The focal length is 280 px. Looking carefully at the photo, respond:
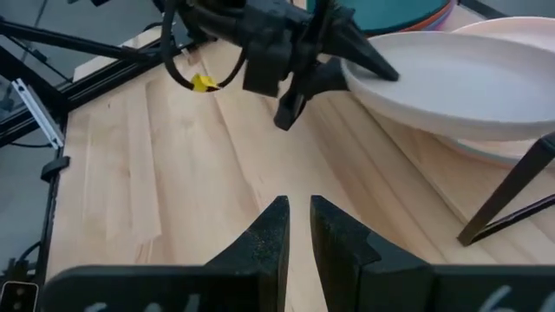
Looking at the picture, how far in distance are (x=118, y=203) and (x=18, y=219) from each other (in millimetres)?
214

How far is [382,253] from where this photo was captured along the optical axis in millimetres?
63

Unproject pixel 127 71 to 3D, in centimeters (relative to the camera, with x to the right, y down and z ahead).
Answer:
(-33.8, -19.6, 63.8)

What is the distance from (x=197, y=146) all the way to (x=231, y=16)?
264mm

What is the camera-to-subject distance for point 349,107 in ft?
1.391

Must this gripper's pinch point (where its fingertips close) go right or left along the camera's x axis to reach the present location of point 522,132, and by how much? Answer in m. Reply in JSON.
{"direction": "right", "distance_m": 0.159}

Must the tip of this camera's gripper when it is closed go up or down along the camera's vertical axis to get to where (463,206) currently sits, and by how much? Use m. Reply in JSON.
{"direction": "down", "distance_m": 0.028}

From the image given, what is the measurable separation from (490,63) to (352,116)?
0.563 feet

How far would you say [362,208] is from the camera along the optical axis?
339 millimetres

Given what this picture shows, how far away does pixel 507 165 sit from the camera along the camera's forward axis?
26.2cm

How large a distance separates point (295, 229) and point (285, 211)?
26.8 cm

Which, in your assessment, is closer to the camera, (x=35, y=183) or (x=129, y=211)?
(x=129, y=211)

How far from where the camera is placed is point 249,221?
0.372 metres

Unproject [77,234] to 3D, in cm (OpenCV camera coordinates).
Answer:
(-31.7, 12.2, 44.6)

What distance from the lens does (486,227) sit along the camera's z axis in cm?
25.3

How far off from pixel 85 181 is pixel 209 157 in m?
0.249

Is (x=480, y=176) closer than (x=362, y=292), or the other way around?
(x=362, y=292)

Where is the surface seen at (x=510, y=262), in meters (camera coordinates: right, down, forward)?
(0.224, 0.100, 0.268)

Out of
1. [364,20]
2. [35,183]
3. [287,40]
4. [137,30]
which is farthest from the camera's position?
[137,30]

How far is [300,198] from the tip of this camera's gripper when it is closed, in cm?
26.4

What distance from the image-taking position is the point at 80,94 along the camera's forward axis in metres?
0.648

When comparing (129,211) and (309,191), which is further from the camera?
(129,211)

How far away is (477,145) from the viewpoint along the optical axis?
0.262 meters

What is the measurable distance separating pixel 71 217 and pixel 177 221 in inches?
8.30

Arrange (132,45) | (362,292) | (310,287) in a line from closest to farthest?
(362,292)
(310,287)
(132,45)

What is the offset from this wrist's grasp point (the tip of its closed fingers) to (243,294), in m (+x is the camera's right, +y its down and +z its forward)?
(-0.015, -0.001, -0.073)

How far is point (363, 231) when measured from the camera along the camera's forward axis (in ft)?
0.246
